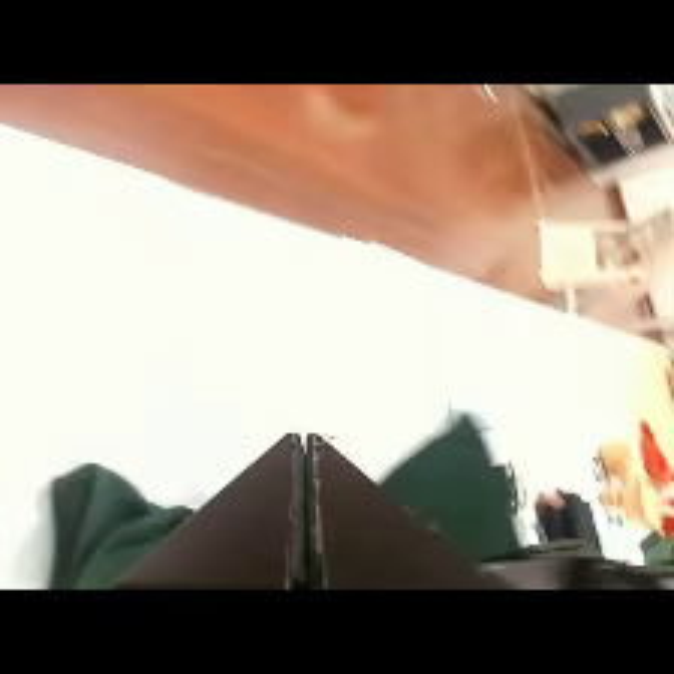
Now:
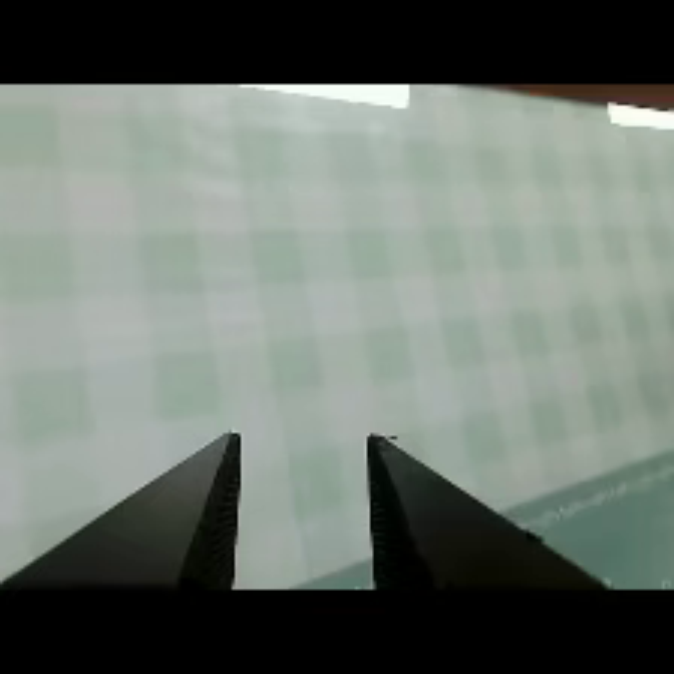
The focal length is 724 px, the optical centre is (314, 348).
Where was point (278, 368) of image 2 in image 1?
out of view
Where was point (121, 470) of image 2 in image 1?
out of view
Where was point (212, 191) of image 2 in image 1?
out of view
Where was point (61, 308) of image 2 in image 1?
out of view
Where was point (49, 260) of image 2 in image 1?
out of view
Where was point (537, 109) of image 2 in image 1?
[261, 237]
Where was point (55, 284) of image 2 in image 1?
out of view
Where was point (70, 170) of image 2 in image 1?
out of view
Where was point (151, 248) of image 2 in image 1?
out of view
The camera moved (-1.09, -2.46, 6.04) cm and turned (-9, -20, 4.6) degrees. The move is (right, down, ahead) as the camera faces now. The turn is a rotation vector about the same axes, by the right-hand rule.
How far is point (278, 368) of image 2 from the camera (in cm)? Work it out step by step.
Same point in image 1: out of view, so can't triangulate
Depth by eye ≈ 45.6 cm
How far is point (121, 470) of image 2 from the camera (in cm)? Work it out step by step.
Same point in image 1: out of view, so can't triangulate
Depth by eye ≈ 39.1 cm
